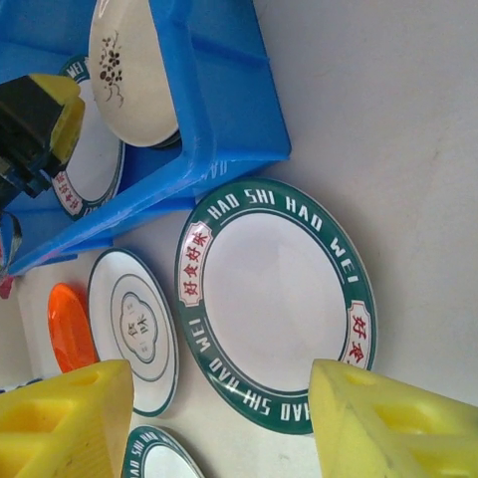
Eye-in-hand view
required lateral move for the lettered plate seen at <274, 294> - Right.
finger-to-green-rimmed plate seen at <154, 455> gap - 15.9 inches.
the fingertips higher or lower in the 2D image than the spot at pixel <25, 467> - Higher.
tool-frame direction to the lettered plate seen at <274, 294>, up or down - Down.
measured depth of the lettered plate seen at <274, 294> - 11.2 inches.
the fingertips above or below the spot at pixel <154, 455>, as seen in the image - Above.
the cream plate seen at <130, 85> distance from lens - 13.7 inches.
